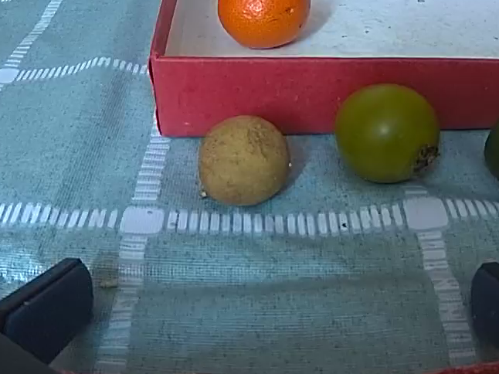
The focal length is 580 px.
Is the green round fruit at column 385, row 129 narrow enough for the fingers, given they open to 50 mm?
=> yes
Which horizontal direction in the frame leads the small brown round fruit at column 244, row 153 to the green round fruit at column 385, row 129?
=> right
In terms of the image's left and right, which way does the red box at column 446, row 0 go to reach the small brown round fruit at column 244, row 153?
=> left
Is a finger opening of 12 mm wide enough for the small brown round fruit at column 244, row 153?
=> no
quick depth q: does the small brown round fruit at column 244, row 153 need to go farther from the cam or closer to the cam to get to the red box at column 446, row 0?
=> farther
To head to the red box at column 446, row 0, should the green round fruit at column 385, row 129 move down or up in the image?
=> up
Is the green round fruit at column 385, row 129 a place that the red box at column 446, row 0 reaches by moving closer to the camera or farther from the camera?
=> closer
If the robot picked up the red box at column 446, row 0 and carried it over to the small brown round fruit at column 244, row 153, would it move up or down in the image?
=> down
